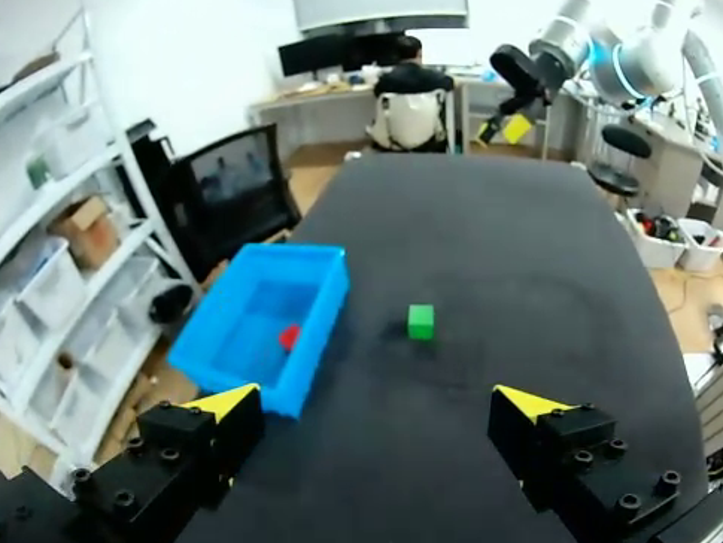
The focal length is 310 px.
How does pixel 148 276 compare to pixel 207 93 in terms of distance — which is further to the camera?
pixel 207 93

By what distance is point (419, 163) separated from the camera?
2.614 ft

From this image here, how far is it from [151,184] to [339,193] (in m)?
1.297

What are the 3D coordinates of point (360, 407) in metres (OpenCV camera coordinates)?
(-0.003, 0.150, 0.324)

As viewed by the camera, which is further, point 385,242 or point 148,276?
point 148,276

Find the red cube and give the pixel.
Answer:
(289, 336)

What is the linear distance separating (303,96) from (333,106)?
76.4 cm

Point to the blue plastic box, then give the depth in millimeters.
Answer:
[255, 358], 392 millimeters

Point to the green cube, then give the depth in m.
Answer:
(421, 322), 0.370 m

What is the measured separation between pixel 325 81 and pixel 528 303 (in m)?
2.923

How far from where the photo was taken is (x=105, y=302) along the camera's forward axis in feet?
3.710

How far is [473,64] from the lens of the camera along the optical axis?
7.778 feet

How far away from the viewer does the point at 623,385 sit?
26.9 centimetres

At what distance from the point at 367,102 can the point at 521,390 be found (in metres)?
3.171

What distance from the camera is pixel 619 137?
44.36 inches

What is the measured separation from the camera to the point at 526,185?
657 millimetres

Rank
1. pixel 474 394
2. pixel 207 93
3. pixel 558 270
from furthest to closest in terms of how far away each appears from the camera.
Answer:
pixel 207 93 → pixel 558 270 → pixel 474 394

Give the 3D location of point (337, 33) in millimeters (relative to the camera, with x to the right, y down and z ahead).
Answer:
(-251, -2224, 2328)

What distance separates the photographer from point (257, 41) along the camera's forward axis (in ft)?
7.322

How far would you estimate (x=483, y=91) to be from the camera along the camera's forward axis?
8.142 feet
